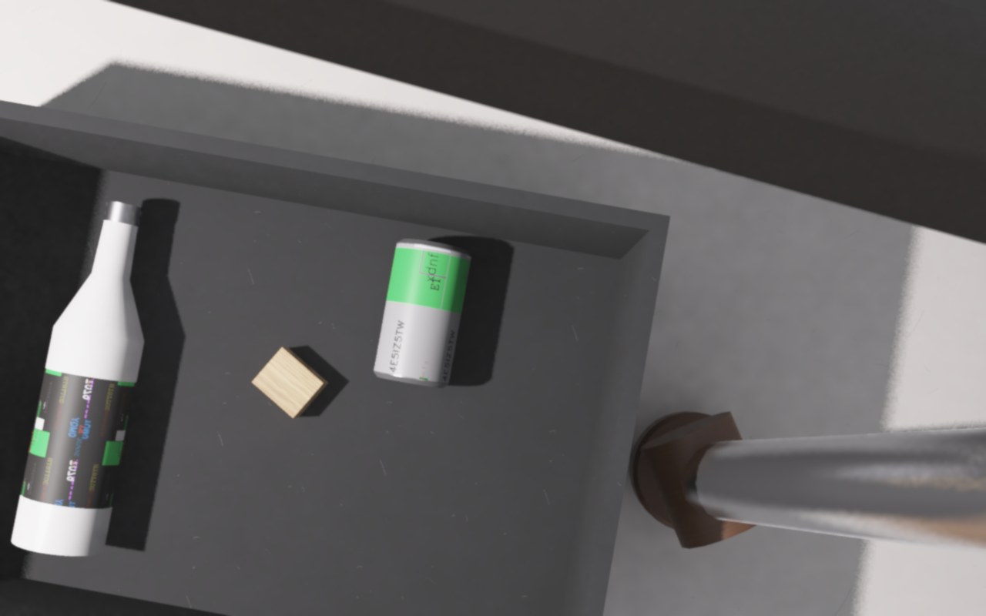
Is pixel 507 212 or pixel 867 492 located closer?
pixel 867 492

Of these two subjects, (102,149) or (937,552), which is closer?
(102,149)

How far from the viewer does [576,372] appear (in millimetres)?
1062

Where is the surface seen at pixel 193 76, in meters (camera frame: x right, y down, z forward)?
(-0.275, -0.213, 1.084)

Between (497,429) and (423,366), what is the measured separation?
0.106m

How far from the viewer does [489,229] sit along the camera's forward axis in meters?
1.012

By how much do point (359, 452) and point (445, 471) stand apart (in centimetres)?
7.9

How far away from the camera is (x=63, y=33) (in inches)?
42.80

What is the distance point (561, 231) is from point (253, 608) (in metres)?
0.439

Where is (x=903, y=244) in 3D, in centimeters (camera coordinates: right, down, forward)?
(37.1, -5.8, 106.9)

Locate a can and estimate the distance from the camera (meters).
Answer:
[422, 313], 1.000 meters

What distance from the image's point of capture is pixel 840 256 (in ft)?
3.507

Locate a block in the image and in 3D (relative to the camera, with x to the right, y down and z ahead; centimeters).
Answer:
[290,382], at (-17.8, 6.5, 103.6)

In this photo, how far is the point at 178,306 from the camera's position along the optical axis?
1069mm

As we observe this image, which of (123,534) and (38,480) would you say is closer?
(38,480)

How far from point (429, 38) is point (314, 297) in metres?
0.585

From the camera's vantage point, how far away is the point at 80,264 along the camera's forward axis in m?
1.072

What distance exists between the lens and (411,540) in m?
1.055

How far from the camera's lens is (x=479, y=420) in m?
1.061
